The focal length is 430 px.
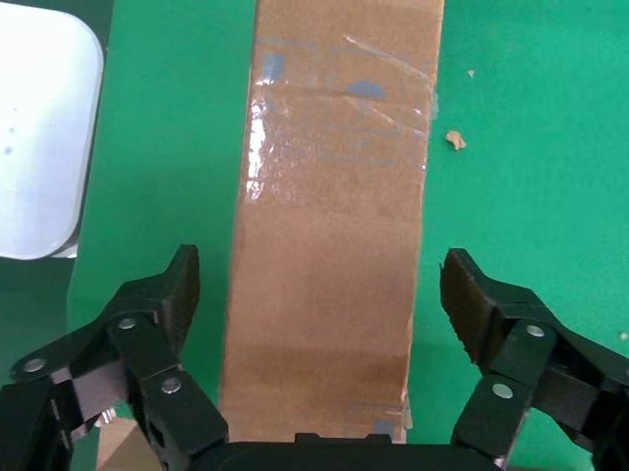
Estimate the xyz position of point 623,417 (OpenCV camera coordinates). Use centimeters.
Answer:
(6.4, 3.8, 9.0)

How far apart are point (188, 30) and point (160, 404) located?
0.377 m

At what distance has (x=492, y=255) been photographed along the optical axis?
0.371 metres

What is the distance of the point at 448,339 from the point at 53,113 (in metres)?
0.409

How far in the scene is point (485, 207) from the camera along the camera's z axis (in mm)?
372

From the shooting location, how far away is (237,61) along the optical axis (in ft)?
1.223

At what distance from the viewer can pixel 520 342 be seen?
10.4cm

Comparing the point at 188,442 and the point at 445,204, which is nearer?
the point at 188,442

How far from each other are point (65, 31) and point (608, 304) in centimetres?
54.1

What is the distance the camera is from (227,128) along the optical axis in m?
0.369

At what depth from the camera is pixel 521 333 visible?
0.108m

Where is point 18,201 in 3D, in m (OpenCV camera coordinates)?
(-0.274, -0.031, 0.382)

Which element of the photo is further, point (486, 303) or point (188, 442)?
point (486, 303)

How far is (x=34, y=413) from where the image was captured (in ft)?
0.252

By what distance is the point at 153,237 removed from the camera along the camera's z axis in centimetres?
36.7

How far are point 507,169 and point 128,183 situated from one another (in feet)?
1.079
